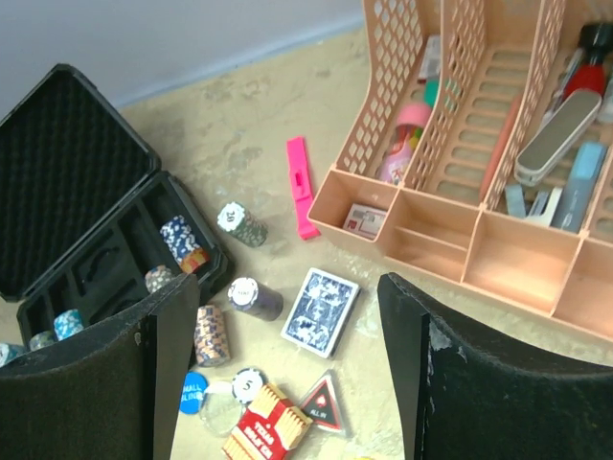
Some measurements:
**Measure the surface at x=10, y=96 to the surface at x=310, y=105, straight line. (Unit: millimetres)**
656

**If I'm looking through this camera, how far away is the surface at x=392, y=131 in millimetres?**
541

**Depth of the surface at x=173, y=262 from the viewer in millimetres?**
543

